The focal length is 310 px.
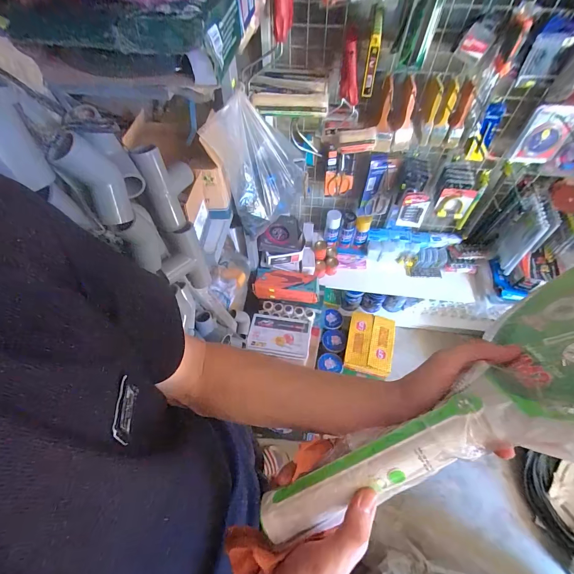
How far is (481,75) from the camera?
2.955ft

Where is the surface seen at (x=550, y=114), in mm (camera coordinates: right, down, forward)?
(806, -527, 948)

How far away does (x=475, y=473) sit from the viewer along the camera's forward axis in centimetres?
131.3

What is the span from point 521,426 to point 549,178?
133.1cm

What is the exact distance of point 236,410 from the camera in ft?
1.160

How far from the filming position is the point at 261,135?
0.889 metres

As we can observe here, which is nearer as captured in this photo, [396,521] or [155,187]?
[155,187]

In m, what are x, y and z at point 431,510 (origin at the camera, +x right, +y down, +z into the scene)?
(0.593, 0.915, 1.268)

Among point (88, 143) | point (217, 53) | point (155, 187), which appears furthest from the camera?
point (217, 53)

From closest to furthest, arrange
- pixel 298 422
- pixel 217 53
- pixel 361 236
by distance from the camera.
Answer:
1. pixel 298 422
2. pixel 217 53
3. pixel 361 236

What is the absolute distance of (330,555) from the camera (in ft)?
0.780

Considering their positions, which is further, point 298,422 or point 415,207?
point 415,207

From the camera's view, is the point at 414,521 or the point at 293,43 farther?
the point at 414,521

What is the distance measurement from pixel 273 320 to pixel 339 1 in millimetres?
908

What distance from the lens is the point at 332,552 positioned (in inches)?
9.37

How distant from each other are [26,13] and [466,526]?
1890mm

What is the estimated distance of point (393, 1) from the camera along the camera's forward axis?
29.60 inches

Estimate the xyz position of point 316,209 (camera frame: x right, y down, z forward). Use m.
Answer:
(0.139, -0.364, 1.446)

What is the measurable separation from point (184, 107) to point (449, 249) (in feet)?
4.083

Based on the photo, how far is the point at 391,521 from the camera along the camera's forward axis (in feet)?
3.897

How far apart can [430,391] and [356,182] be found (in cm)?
110.7

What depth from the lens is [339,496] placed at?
26.4 cm

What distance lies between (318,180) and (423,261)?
0.619 m
